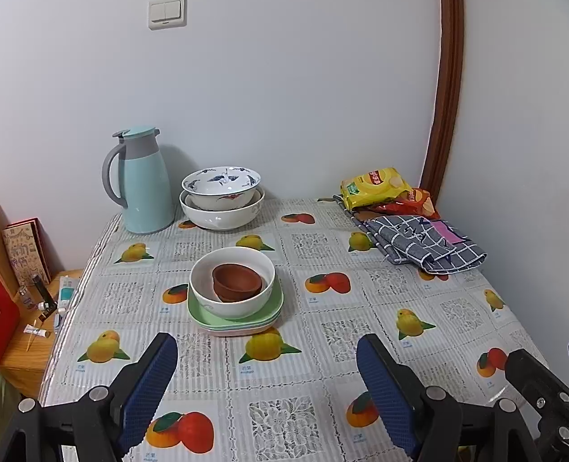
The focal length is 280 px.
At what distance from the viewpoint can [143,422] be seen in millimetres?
67

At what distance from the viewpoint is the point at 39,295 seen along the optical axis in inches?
21.41

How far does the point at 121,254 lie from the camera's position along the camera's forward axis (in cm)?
50.8

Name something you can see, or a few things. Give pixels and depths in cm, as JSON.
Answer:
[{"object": "fruit-print table", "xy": [362, 302], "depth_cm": 44.8}, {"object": "larger white bowl", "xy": [222, 217], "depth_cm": 55.1}, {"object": "light blue thermos jug", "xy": [141, 181], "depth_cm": 52.7}, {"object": "blue-patterned bowl", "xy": [221, 186], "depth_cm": 68.3}, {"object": "folded checked cloth", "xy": [425, 239], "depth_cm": 58.8}]

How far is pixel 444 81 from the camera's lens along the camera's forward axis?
669 mm

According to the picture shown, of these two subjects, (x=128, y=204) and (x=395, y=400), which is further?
(x=128, y=204)

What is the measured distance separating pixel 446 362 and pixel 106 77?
914 mm

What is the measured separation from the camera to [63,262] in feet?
2.256

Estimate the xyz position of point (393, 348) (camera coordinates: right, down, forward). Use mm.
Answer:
(166, 171, 366)

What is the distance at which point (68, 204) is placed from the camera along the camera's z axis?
0.616 meters

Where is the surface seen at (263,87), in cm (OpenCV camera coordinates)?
(-4.6, -36.1, 62.5)

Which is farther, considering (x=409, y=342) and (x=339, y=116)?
(x=339, y=116)

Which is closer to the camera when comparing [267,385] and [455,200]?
[267,385]

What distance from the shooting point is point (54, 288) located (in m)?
0.615

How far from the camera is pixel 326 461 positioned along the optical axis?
22.4cm

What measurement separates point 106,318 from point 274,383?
288mm

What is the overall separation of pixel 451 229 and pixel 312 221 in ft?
1.202

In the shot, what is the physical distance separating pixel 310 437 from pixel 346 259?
360 mm
